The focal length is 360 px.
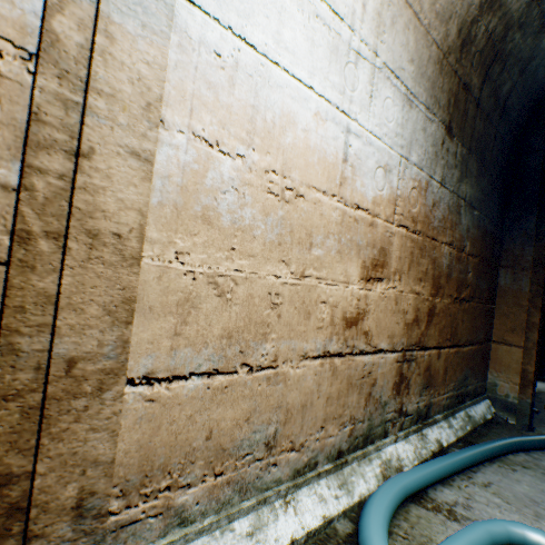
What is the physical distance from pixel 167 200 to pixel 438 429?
2279 millimetres

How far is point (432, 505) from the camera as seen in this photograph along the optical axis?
167 cm

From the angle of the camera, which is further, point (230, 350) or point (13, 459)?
point (230, 350)

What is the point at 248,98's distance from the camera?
42.1 inches

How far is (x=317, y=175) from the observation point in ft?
4.40

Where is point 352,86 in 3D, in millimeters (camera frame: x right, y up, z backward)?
(313, 751, -1460)

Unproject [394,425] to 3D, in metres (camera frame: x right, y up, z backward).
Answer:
(0.64, -0.82, -1.97)

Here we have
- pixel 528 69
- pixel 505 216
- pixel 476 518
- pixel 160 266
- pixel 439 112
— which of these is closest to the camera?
pixel 160 266

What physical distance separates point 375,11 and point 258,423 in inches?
67.4

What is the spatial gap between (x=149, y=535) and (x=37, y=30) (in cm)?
121

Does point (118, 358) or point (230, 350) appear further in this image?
point (230, 350)

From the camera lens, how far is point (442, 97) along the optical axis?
2112 millimetres

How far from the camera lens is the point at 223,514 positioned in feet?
3.61

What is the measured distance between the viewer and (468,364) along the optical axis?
9.34ft

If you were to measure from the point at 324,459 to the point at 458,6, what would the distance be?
7.91ft

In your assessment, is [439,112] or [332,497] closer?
[332,497]

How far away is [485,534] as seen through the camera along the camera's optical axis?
1.37 meters

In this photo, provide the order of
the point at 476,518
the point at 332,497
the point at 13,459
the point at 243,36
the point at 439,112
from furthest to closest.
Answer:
the point at 439,112, the point at 476,518, the point at 332,497, the point at 243,36, the point at 13,459

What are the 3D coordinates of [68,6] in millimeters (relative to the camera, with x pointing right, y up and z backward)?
(-405, 526, -666)

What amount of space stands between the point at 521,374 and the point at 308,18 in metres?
3.12

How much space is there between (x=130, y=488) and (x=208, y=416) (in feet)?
0.87

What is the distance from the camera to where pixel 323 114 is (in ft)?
4.39

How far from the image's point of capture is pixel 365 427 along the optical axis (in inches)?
68.7
